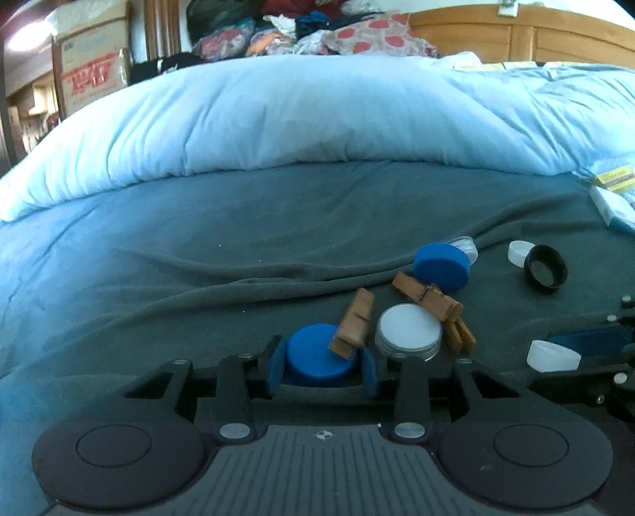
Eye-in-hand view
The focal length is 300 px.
How far does the camera sit from the wooden clothespin at (x=353, y=324)?
A. 15 cm
B. 57 cm
C. 24 cm
D. 37 cm

A. 15 cm

For the white lid at (x=408, y=331) and the small white cap at (x=520, y=252), whose distance to the camera is larger?
A. the white lid
B. the small white cap

B. the small white cap

What's the camera depth reading for the light blue duvet at (x=298, y=115)?
A. 42 cm
B. 61 cm

A. 42 cm

the camera and the black cap at (x=546, y=269) less than 48 cm apart?
A. Yes
B. No

A. Yes

Which of the two, the surface at (x=474, y=405) or the blue cap at (x=317, y=355), is further from the camera?
A. the blue cap at (x=317, y=355)
B. the surface at (x=474, y=405)

A. the blue cap at (x=317, y=355)

Need depth of the surface at (x=350, y=29) from the camera.
A. 53 cm
B. 27 cm
C. 203 cm
D. 104 cm

D. 104 cm

